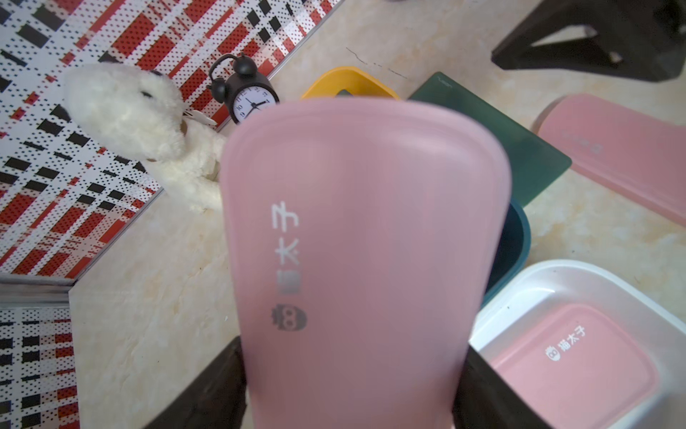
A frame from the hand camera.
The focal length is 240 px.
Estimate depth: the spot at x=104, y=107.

26.1 cm

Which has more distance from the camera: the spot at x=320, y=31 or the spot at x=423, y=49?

The spot at x=320, y=31

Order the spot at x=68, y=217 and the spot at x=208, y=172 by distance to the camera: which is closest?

The spot at x=208, y=172

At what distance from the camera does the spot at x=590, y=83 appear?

28.3 cm

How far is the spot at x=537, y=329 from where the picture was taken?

19.9 cm

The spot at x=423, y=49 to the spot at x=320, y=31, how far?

22.5 cm

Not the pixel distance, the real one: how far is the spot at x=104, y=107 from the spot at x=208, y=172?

14.6 cm

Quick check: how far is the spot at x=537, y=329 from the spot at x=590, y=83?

27.9 cm

